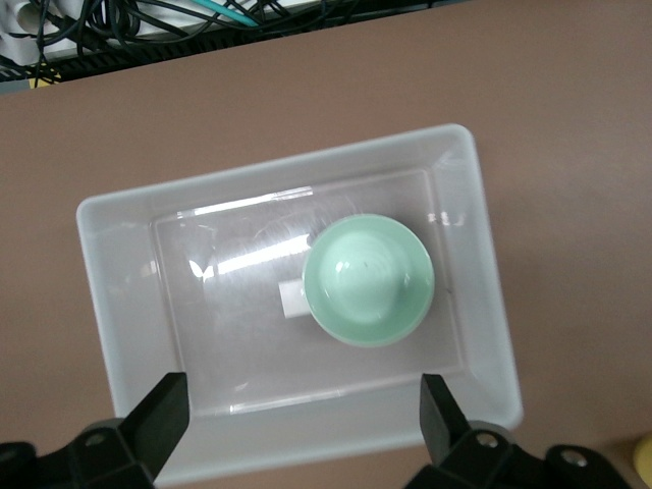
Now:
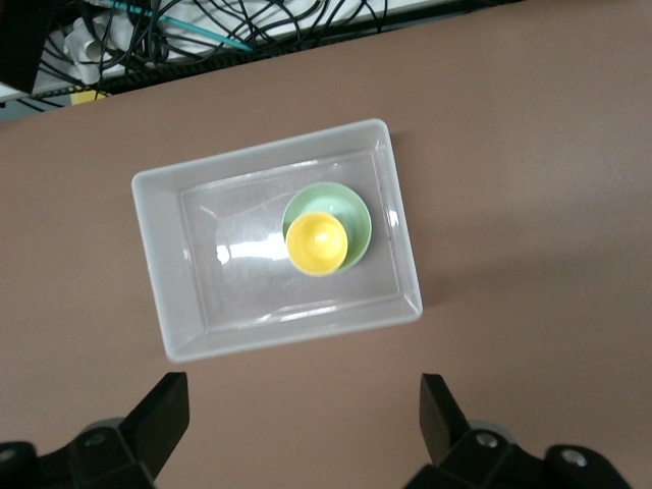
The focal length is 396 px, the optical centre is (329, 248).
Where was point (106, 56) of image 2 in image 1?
[49, 27]
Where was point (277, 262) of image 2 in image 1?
[292, 321]
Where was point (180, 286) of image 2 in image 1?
[152, 360]
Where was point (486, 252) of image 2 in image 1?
[581, 309]
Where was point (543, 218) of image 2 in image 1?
out of view
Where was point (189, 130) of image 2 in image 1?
[169, 135]
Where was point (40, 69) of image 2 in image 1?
out of view
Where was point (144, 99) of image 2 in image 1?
[104, 89]
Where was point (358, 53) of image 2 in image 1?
[406, 33]
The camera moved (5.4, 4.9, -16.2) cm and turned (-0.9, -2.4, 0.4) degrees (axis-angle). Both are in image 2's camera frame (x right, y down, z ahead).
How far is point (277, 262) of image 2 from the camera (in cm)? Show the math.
Match in image 1: (292, 321)
Lens distortion: small
With the camera's turn undone = (292, 321) rotated by (0.9, 2.4, -0.4) degrees = (309, 315)
Parallax in y = 315 − 262 = 53 px
Pixels from centre = 315 − 248 = 67 px
Depth = (focal length × move down − pixels from centre × move ahead) ÷ parallax = (396 × 4.9 − 67 × (-16.2)) ÷ 53 = (1940.4 − (-1085.4)) ÷ 53 = 3025.8 ÷ 53 = 57.1 cm
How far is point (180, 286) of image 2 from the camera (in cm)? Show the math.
Match in image 1: (152, 360)
Lens distortion: small
With the camera's turn undone = (152, 360) rotated by (0.9, 2.4, -0.4) degrees = (173, 353)
Parallax in y = 353 − 286 = 67 px
Pixels from centre = 353 − 248 = 105 px
Depth = (focal length × move down − pixels from centre × move ahead) ÷ parallax = (396 × 4.9 − 105 × (-16.2)) ÷ 67 = (1940.4 − (-1701)) ÷ 67 = 3641.4 ÷ 67 = 54.3 cm
